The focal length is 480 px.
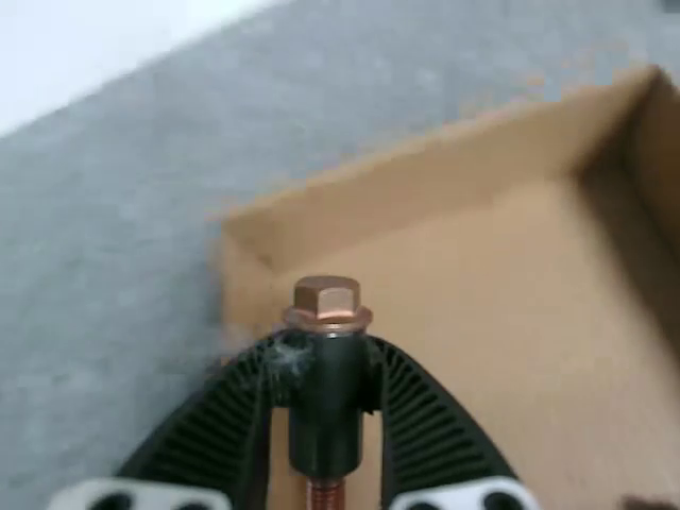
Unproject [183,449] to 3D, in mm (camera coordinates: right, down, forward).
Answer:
(-29, 33, 82)

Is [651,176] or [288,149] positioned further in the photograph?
[288,149]

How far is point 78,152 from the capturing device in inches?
11.26

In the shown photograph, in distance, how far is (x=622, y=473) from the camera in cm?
14.4

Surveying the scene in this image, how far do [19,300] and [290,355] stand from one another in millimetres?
213

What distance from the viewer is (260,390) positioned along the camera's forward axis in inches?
3.92

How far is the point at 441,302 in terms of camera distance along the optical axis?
18.2cm

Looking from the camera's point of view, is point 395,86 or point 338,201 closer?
point 338,201

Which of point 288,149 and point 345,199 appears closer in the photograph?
point 345,199

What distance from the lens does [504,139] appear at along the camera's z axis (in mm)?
161

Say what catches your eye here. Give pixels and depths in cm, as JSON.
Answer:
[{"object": "bolt", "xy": [329, 302], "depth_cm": 11.0}]

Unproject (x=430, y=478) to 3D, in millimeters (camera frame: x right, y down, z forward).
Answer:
(13, 37, 81)

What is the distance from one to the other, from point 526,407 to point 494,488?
0.09 meters

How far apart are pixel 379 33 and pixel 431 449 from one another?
23.0 centimetres

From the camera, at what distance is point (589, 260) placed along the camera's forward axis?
0.17m

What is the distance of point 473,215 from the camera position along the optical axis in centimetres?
19.3

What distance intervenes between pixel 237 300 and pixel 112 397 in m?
0.10

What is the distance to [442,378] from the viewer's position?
17.0 centimetres
